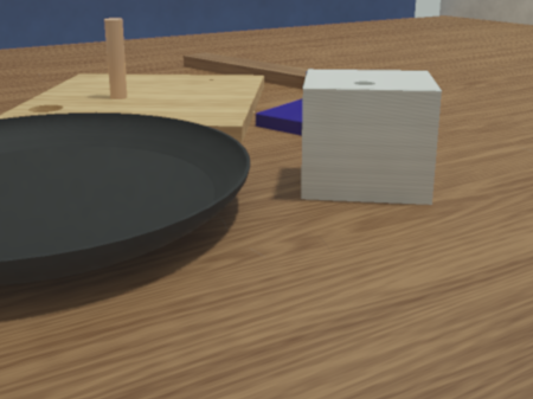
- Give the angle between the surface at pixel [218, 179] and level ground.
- about 32 deg
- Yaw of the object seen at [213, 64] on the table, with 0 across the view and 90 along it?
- about 45 deg
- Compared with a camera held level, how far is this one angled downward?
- about 22 deg
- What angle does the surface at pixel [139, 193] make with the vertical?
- about 90 deg
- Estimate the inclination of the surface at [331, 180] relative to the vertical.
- about 0 deg
